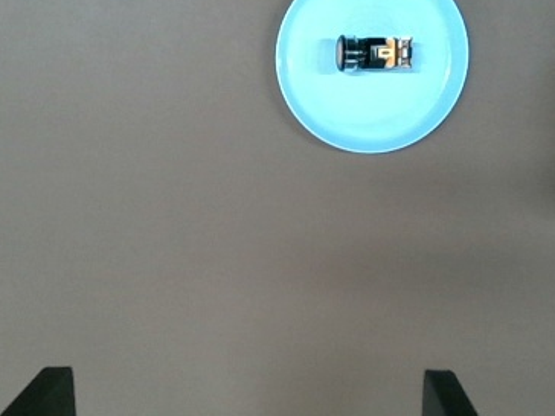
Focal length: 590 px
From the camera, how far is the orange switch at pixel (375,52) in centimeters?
54.0

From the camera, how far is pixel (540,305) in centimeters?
63.2

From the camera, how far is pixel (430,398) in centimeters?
14.5

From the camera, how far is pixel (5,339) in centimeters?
65.8

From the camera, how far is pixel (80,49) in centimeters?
58.6

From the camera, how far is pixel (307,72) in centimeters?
58.0

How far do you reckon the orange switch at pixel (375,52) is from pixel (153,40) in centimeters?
22.0

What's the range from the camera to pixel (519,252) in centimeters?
62.0

